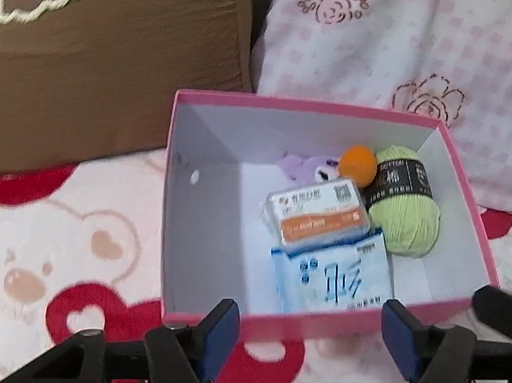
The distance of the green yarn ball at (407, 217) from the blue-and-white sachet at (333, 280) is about 10 cm.
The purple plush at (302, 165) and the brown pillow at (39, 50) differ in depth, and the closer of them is the brown pillow.
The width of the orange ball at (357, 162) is 4 cm.
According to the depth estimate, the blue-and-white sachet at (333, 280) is 36 cm from the camera.
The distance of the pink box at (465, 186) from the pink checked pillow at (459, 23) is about 18 cm.
